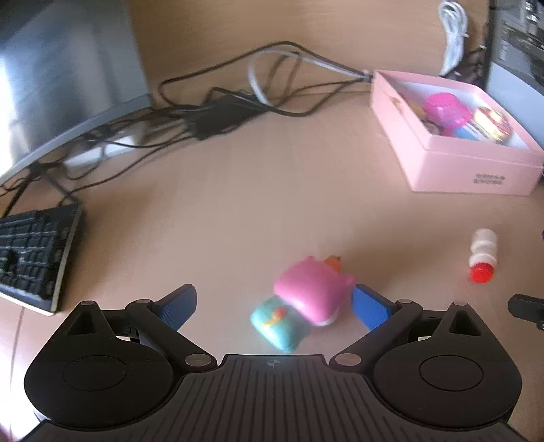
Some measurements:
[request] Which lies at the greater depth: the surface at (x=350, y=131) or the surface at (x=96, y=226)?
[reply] the surface at (x=350, y=131)
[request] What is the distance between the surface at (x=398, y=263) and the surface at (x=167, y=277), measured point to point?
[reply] 198 mm
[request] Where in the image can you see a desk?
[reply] (x=237, y=204)
